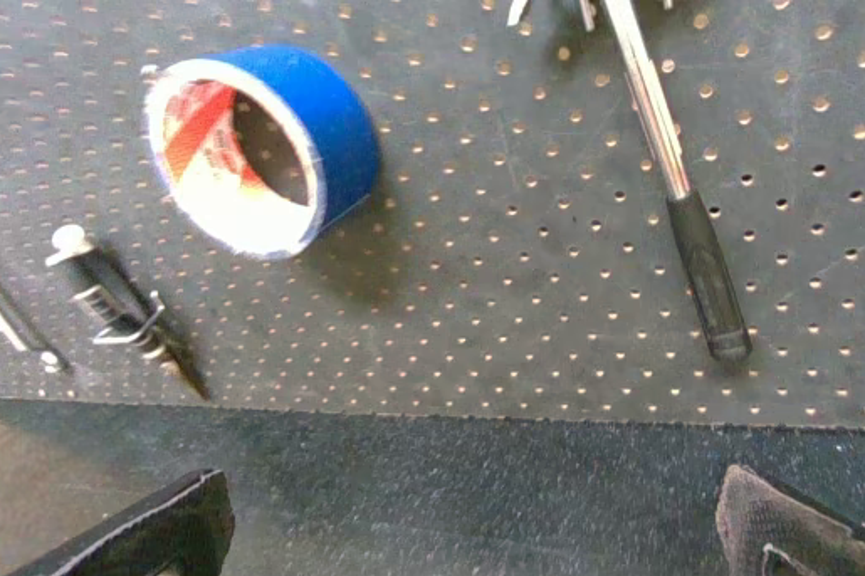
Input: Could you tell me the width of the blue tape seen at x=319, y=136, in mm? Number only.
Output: 100
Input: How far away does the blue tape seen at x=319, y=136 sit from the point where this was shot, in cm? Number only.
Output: 23.1
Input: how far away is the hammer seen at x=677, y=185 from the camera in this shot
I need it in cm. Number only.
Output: 22.7
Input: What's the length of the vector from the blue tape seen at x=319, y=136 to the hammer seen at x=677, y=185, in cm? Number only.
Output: 15.1
